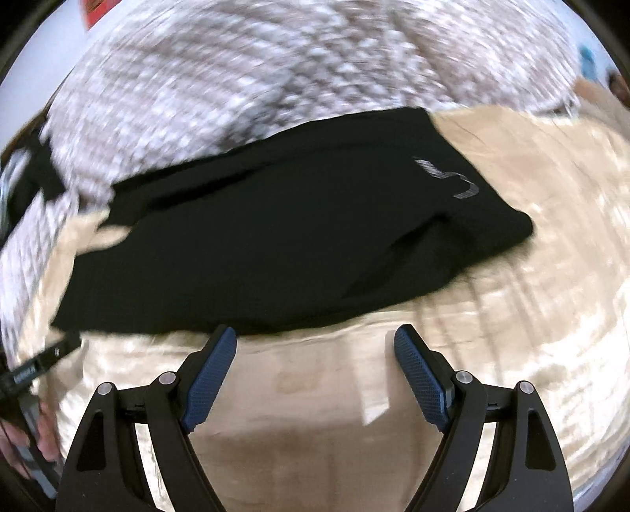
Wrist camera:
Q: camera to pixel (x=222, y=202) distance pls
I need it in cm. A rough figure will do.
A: 25 cm
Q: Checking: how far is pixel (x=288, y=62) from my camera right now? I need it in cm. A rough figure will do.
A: 28 cm
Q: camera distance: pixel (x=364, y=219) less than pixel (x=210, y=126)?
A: yes
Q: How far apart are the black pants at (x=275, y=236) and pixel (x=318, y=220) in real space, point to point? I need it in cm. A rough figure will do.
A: 3 cm
